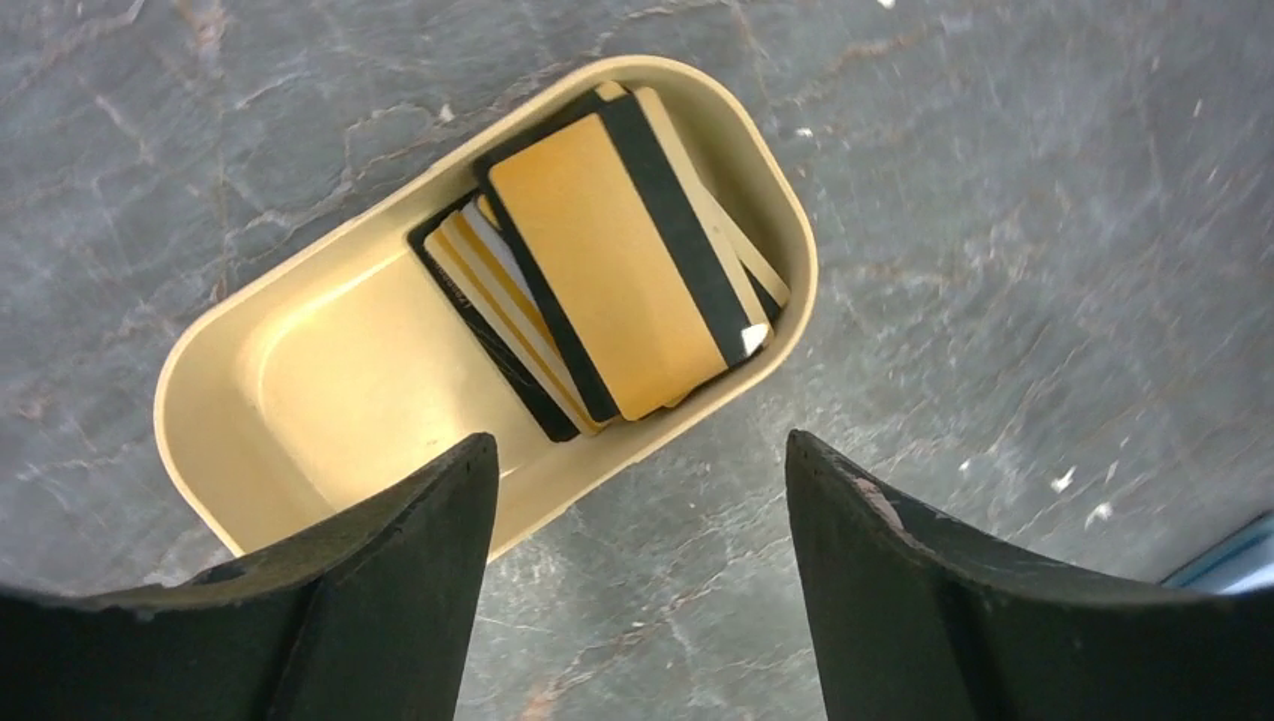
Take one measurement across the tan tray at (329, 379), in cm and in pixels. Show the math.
Actual size ≈ 18.8 cm
Edge pixels: (210, 527), (771, 158)
Apparent size = √((771 - 210)² + (527 - 158)²) = 671 px
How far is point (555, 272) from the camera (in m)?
0.190
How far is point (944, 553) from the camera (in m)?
0.079
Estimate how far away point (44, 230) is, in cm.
19.9
